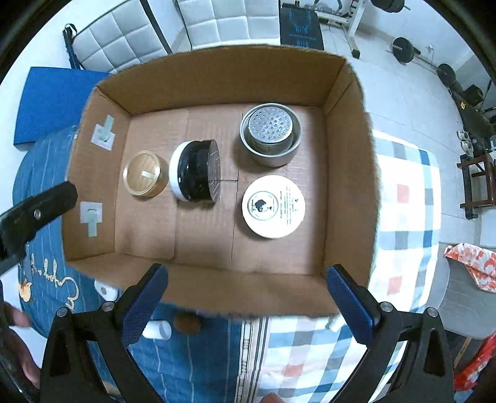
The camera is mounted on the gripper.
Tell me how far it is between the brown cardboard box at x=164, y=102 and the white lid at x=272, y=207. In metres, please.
Roughly 0.229 metres
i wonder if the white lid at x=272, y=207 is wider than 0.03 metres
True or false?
True
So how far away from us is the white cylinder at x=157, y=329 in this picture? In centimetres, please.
Roughly 23.7 centimetres
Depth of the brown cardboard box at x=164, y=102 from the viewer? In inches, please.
Roughly 9.6 inches
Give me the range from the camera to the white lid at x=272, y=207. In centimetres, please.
Roughly 20.5 centimetres
